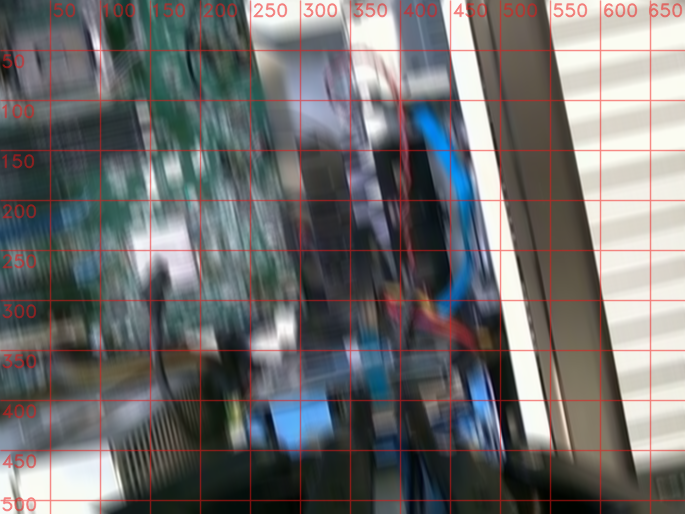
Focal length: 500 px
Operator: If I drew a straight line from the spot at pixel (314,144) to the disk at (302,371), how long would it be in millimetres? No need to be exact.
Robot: 130
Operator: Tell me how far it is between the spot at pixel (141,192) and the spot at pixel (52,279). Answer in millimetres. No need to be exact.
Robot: 91
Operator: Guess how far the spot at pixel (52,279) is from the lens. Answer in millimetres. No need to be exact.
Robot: 363
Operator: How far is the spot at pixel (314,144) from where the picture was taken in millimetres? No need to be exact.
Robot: 290
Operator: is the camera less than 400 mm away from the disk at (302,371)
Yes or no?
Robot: Yes
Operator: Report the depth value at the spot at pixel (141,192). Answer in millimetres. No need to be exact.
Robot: 368
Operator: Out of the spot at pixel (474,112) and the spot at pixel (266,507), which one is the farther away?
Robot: spot at pixel (474,112)
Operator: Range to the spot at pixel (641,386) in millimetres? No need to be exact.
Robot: 393
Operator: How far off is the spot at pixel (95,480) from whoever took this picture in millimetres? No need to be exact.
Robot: 219
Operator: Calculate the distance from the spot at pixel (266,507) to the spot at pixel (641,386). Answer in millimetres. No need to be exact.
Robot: 397
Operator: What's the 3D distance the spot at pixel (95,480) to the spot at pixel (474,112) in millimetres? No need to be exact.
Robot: 234
